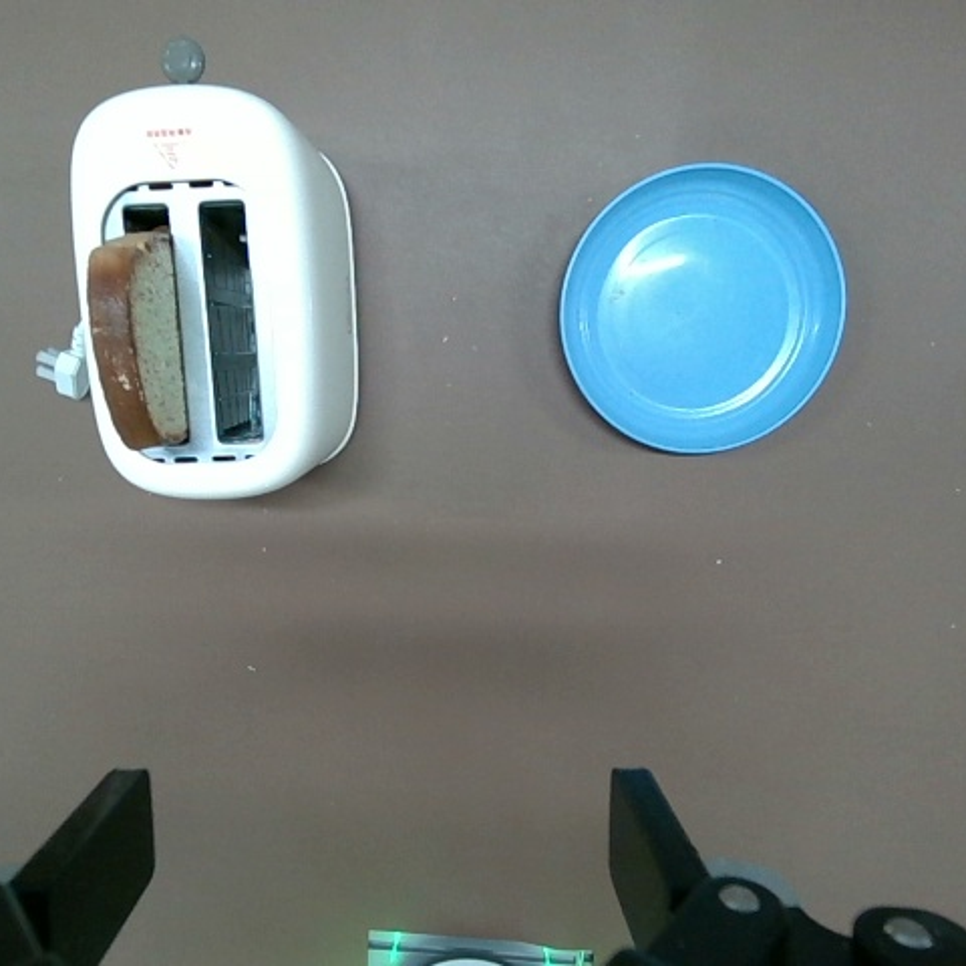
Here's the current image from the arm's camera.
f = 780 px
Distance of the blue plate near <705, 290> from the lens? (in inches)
That's 21.8 in.
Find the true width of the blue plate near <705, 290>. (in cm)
I'd put it at 19.5 cm.
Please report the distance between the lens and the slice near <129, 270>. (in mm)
Its depth is about 354 mm.
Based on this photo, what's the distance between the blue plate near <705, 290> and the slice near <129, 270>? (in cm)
Straight line: 38.9 cm.
